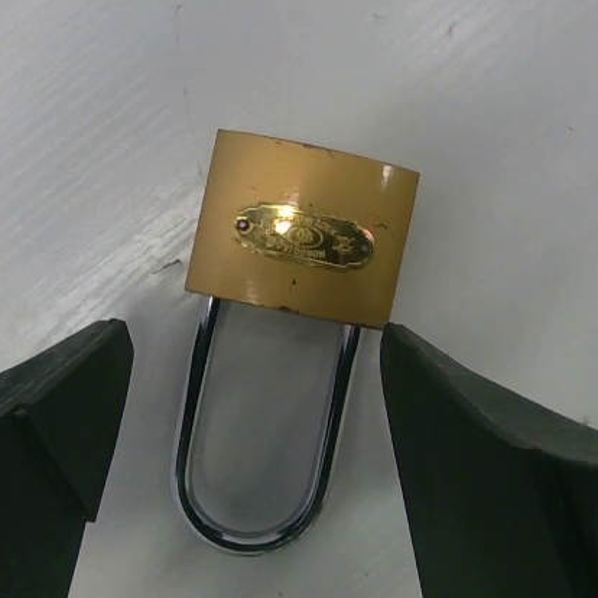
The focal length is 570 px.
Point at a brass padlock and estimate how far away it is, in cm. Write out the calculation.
Location: (304, 221)
Edges: (234, 552), (319, 148)
Size in the image = sqrt((319 - 234)^2 + (552 - 148)^2) = 413 px
Actual size ≈ 11.7 cm
Distance = focal length * actual size / size in the image = 570 * 11.7 / 413 = 16.1 cm
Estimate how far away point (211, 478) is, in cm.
16.5
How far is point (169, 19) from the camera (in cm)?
16.3
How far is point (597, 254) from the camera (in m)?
0.170
